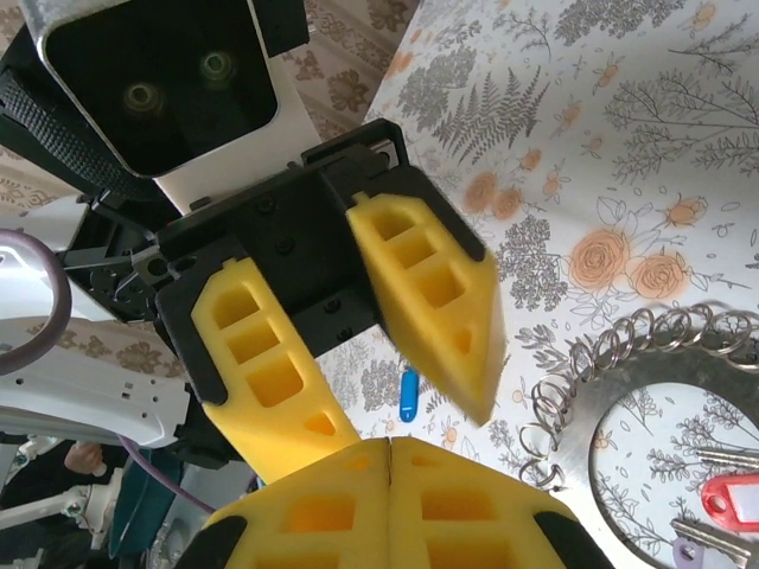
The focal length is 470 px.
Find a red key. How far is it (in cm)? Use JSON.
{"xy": [729, 499], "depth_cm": 20.0}
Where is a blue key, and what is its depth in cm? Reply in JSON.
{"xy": [408, 396], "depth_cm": 40.0}
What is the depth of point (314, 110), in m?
0.759
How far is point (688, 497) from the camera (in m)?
0.214
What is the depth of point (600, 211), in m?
0.303
